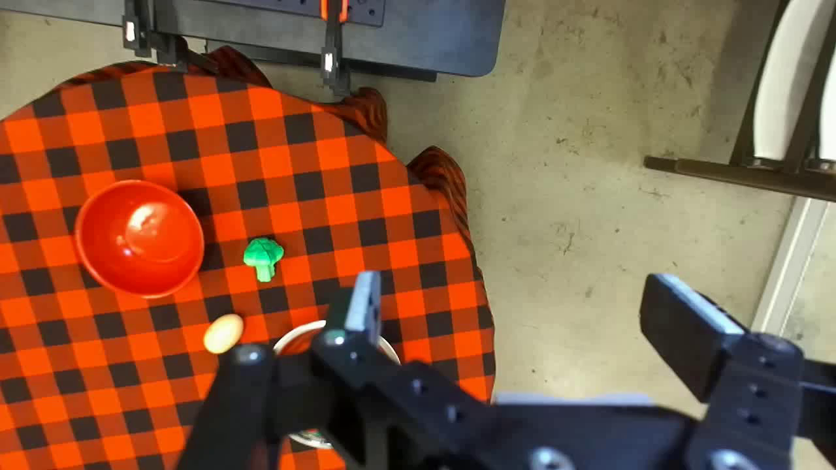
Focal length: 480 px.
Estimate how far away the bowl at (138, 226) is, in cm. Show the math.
Physical size ~ 15.7 cm
Opposite edges: (126, 292), (153, 183)
Size in the image = sqrt((153 - 126)**2 + (292 - 183)**2) = 112 px
Distance from the camera = focal length * physical size / size in the image = 480 * 15.7 / 112 = 67.3 cm
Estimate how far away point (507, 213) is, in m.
1.433
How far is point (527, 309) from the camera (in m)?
1.513
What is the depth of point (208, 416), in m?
0.090
